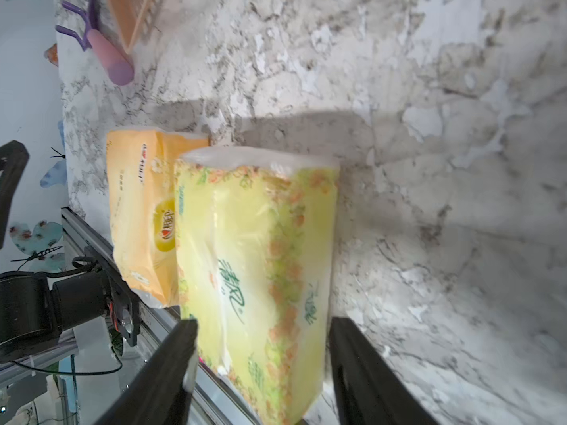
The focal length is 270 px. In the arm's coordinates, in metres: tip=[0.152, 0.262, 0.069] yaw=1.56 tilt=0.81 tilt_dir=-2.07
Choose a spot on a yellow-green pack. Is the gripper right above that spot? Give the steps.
Yellow-green pack: at (257, 253)
Spot straight below the gripper: (299, 307)
Error right in the picture ≈ -0.014 m
Error up in the picture ≈ 0.021 m
Picture right, in the arm's axes = (cos(yaw), sin(yaw)) = (cos(1.56), sin(1.56)) = (0.011, 1.000)
Picture up, in the arm's axes = (-sin(yaw), cos(yaw)) = (-1.000, 0.011)
Move = error right × picture right + error up × picture up = -0.014 × (0.011, 1.000) + 0.021 × (-1.000, 0.011) = (-0.021, -0.014) m
Target = tip + move = (0.152, 0.262) + (-0.021, -0.014) = (0.131, 0.248) m
Length of the move = √((-0.021)² + (-0.014)²) = 0.025 m
Lined up (within 0.02 m)? 0.025 ≥ 0.02, so no
